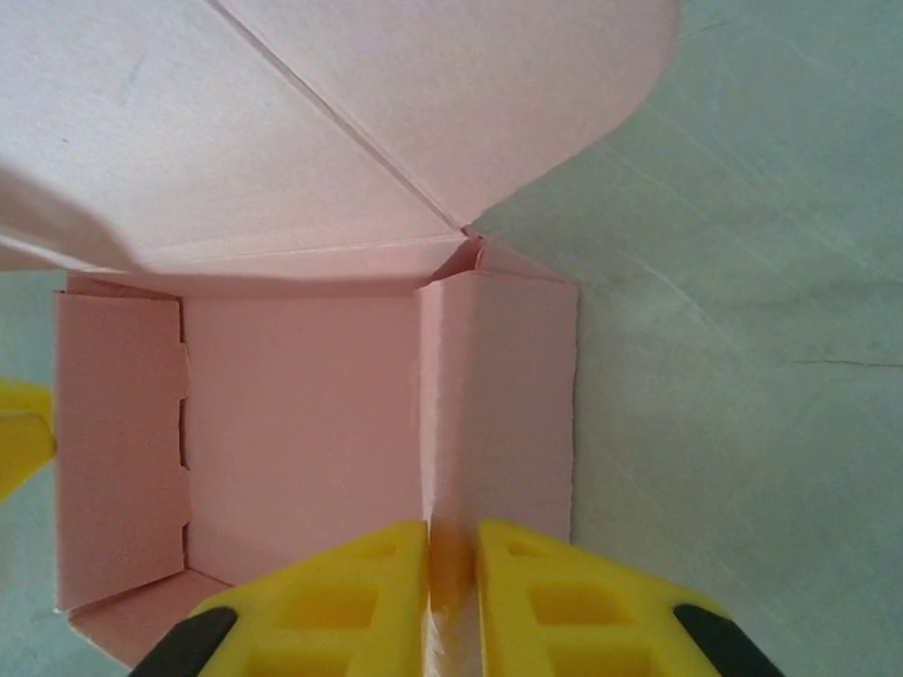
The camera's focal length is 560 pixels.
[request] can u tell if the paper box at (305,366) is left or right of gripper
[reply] left
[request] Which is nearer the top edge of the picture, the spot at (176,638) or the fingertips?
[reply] the fingertips
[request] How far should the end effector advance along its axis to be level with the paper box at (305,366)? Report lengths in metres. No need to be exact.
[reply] 0.08 metres
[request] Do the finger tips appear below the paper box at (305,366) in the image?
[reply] yes
